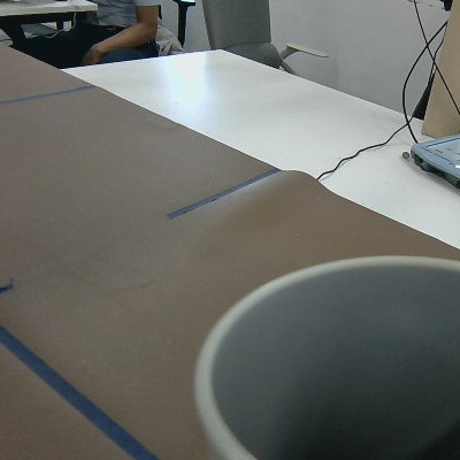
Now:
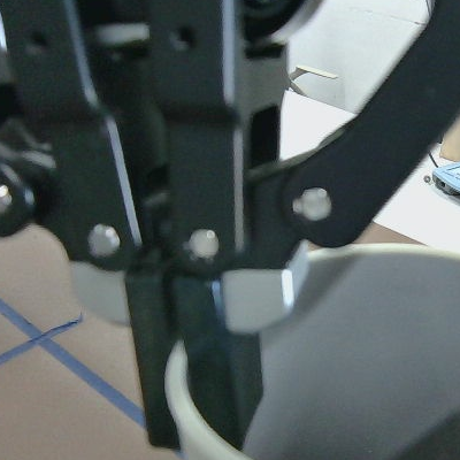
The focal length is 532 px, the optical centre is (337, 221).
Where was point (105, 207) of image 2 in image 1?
out of view
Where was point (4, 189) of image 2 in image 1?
out of view
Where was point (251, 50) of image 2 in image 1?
out of view
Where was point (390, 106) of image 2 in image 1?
out of view
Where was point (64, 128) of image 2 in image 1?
out of view
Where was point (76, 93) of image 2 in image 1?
out of view
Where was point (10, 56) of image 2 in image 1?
out of view
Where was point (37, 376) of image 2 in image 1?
out of view
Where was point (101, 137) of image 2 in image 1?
out of view
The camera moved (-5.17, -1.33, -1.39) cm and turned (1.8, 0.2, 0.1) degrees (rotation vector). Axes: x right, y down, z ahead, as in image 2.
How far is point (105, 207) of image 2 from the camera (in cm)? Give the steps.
In image 1: out of view, so can't triangulate
Depth ~ 10.2 cm
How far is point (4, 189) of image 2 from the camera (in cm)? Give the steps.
In image 1: out of view, so can't triangulate
Depth ~ 10.2 cm
